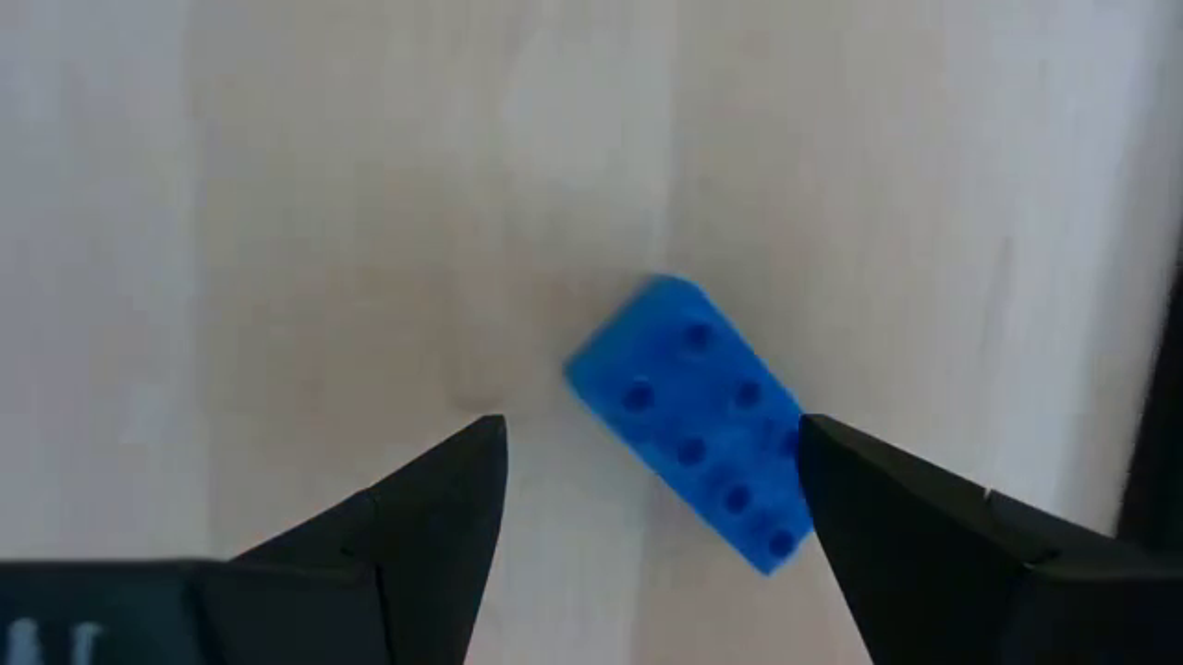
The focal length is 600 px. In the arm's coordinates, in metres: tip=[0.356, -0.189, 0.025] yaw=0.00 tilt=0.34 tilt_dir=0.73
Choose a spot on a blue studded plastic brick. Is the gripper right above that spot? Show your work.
Blue studded plastic brick: pixel (668, 372)
Where the gripper would land: (636, 422)
Error right in the image ≈ 0.007 m
Error up in the image ≈ 0.009 m
Image right, in the arm's axes = (cos(yaw), sin(yaw)) = (cos(0.00), sin(0.00)) = (1.000, 0.000)
Image up, in the arm's axes = (-sin(yaw), cos(yaw)) = (0.000, 1.000)
Move = error right × image right + error up × image up = 0.007 × (1.000, 0.000) + 0.009 × (0.000, 1.000) = (0.007, 0.009) m
New position = tip + move = (0.356, -0.189) + (0.007, 0.009) = (0.363, -0.180) m
Length of the move = √(0.007² + 0.009²) = 0.011 m
Lined up (within 0.02 m)? 0.011 < 0.02, so yes
